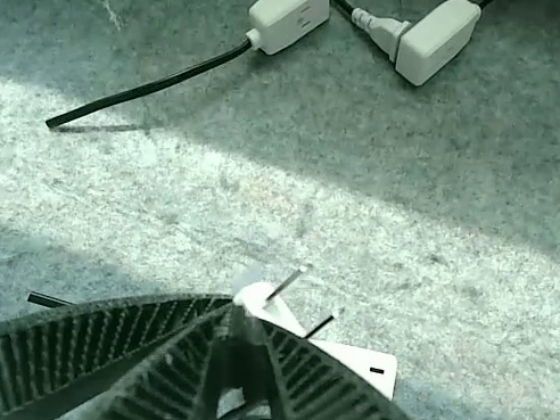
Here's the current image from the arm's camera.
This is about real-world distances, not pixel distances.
I'd like to know the distance between pixel (130,396) and pixel (397,159). Reply in plain English. -> Approximately 21.0 centimeters.
How far are pixel (260,75) and pixel (230,236) from each other? Reply in plain English. -> I'd say 9.1 centimeters.
Need depth of pixel (230,236) from the camera. Reply in plain English. -> Looks like 26.1 centimeters.
What depth does the camera see pixel (66,74) at? Reply in plain English. -> Its depth is about 28.3 centimeters.
distance from camera to pixel (397,159)? Reply in plain English. -> About 27.0 centimeters from the camera.
Need to know the nearer one: pixel (63,174) or pixel (130,396). Reply in plain English. -> Pixel (130,396).
